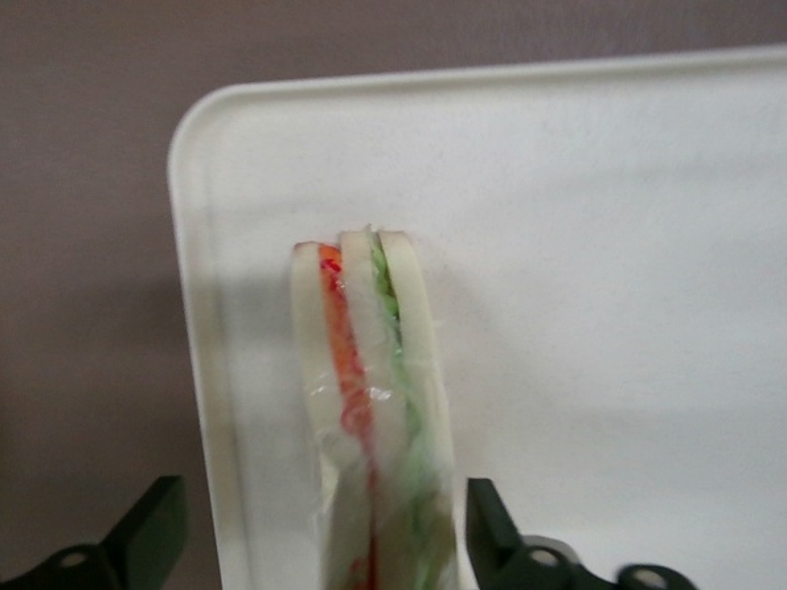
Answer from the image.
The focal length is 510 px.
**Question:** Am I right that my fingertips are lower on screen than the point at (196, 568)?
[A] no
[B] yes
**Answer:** A

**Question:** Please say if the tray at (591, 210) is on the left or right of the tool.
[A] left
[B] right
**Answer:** B

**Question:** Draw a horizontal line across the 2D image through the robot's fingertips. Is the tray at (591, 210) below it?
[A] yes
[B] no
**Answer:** B

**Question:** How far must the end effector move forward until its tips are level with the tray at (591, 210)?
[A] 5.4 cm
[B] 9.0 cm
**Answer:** A

